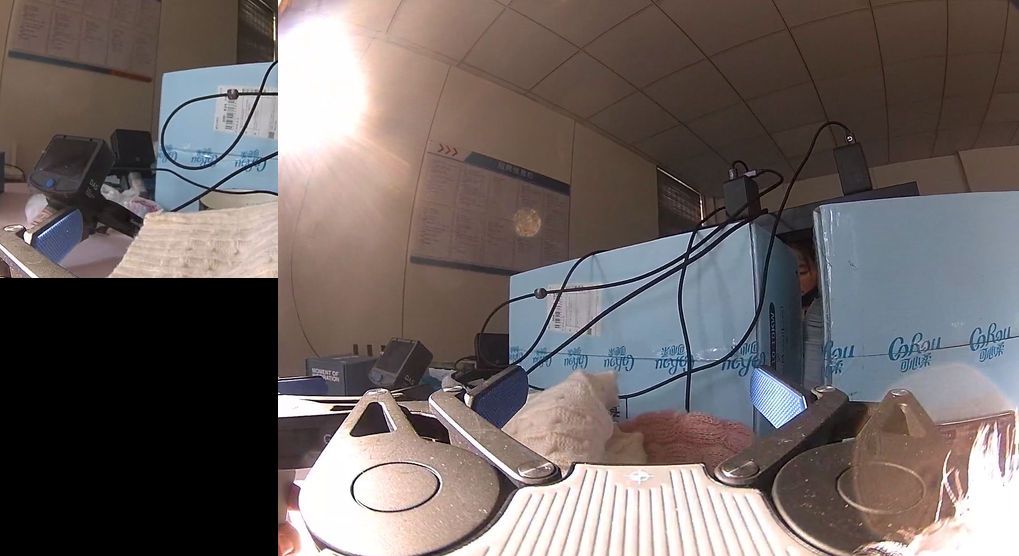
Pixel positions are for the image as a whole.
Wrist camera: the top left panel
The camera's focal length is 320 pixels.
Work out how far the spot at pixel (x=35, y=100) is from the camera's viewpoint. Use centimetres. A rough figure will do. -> 185 centimetres
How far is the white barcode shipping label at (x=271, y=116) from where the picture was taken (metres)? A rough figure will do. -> 0.42 metres
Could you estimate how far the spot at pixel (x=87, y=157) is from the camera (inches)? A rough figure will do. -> 14 inches
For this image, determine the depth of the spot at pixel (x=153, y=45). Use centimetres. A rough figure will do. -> 246 centimetres
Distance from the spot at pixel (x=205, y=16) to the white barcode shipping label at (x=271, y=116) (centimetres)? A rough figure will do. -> 274 centimetres
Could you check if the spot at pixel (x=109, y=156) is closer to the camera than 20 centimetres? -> no
